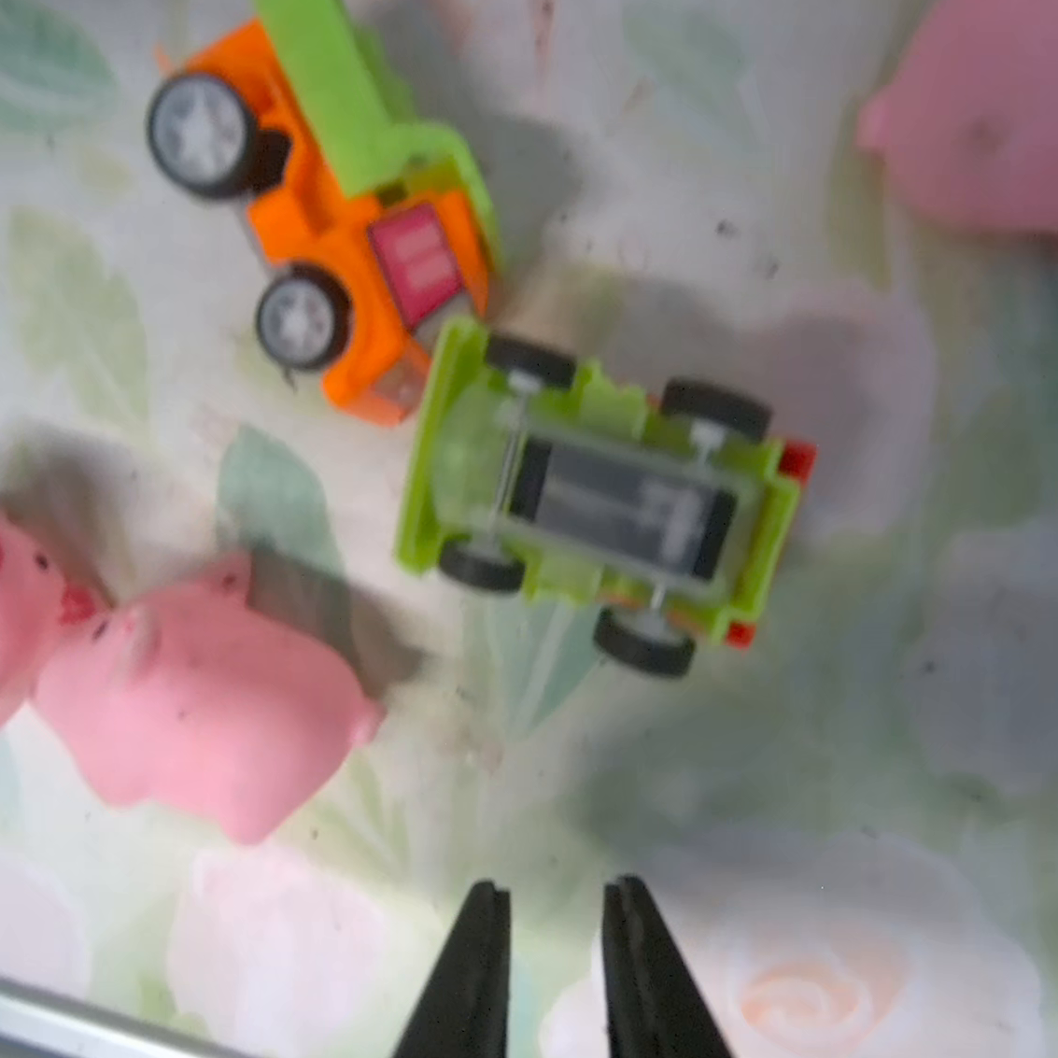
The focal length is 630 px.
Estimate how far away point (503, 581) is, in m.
0.08
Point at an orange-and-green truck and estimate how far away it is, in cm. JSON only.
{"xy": [286, 126], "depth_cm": 7.8}
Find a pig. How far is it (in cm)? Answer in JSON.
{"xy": [211, 714], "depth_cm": 9.1}
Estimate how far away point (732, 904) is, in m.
0.12
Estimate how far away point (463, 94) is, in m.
0.10
